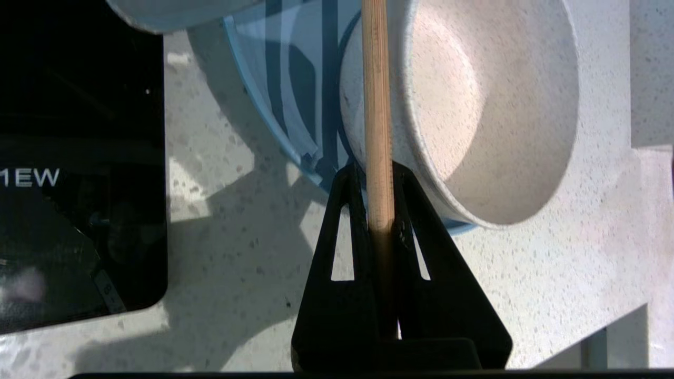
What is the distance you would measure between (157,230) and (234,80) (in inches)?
2.65

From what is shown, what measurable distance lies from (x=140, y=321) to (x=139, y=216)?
0.124 feet

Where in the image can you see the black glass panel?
(79, 173)

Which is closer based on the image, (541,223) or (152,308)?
(152,308)

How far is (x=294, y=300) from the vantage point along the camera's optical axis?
154 millimetres

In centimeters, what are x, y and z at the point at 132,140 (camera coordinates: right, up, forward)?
(-7.1, 1.9, 11.8)

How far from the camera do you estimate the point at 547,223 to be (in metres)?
0.27

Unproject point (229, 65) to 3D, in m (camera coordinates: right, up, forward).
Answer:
(-0.045, 0.054, 0.142)

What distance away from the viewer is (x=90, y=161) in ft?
0.36

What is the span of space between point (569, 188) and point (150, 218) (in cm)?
31.4

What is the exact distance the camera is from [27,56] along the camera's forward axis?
4.09 inches

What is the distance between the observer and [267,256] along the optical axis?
147 mm

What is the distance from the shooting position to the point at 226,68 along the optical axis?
0.14 metres

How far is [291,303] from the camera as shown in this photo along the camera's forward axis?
153 millimetres

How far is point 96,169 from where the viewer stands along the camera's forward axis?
112 millimetres
